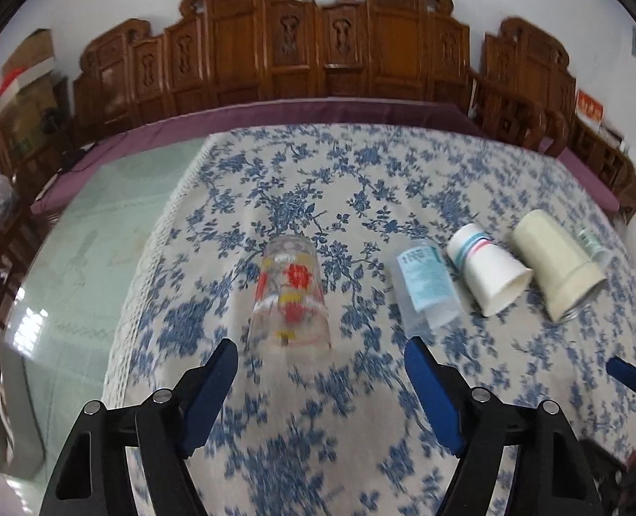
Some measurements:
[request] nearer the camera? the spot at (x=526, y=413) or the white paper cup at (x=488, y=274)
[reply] the spot at (x=526, y=413)
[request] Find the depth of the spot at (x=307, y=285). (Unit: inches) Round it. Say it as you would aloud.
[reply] eight inches
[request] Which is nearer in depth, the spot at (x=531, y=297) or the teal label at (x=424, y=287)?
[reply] the teal label at (x=424, y=287)
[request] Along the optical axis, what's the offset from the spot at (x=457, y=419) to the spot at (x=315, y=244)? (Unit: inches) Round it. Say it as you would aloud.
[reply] ten inches
